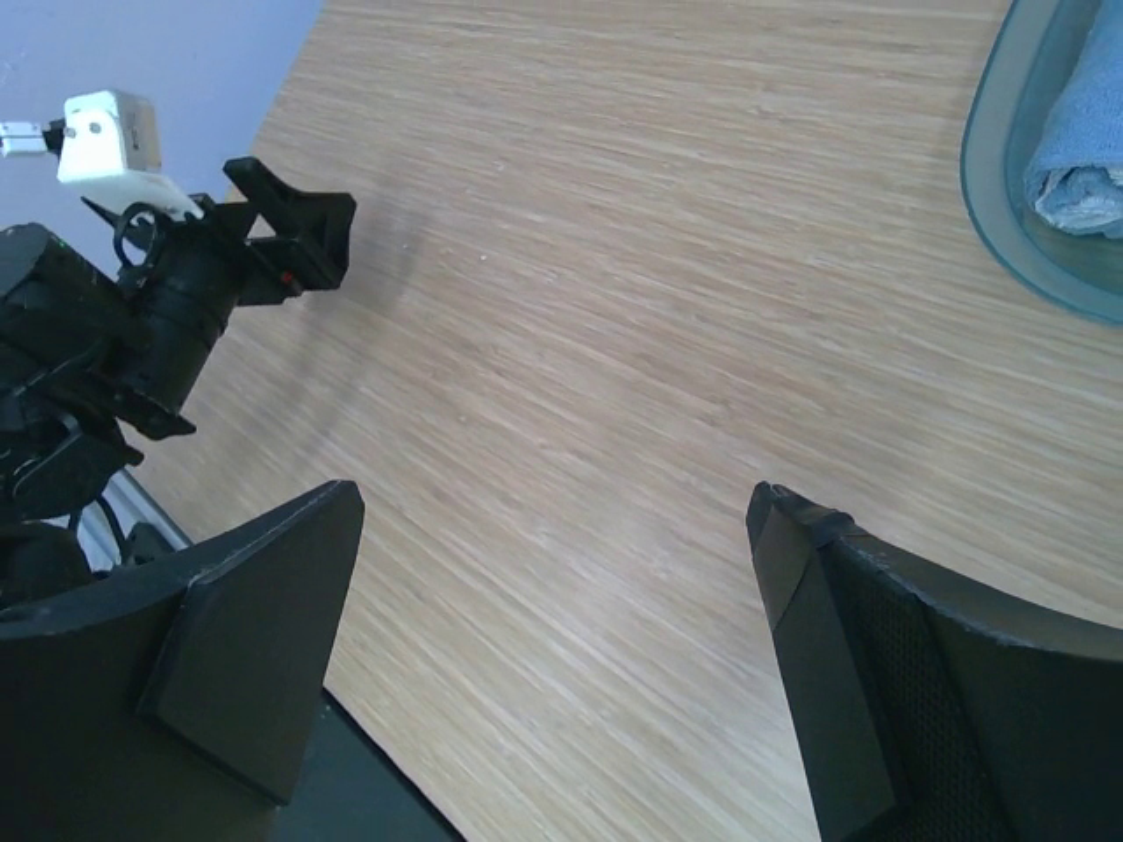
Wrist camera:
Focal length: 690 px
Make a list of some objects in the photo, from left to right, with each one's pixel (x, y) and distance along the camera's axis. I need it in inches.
1. teal plastic tray: [1037, 48], 11.4 in
2. blue towel: [1074, 178], 10.8 in

